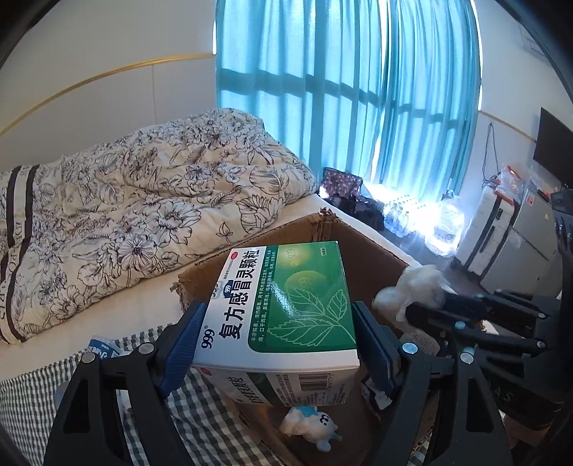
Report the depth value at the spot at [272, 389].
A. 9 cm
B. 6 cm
A
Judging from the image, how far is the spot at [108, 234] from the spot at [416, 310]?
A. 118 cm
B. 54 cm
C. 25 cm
B
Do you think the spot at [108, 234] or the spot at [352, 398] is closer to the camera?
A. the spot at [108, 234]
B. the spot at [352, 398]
B
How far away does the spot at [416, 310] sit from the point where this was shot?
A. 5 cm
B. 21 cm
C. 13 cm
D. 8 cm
C
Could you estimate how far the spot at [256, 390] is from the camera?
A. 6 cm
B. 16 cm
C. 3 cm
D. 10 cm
D
